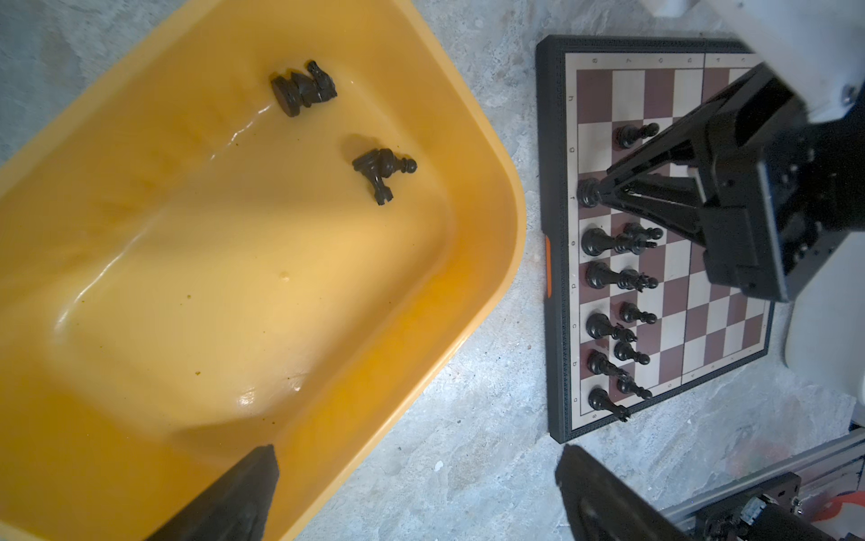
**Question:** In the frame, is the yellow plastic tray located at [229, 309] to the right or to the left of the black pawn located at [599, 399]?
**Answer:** Left.

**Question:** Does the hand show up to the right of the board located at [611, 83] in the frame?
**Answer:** Nope.

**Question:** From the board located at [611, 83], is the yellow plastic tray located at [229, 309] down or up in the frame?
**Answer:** Down.

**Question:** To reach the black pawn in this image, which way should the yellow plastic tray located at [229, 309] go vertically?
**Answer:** Down.

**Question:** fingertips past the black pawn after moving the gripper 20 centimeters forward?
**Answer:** Yep.

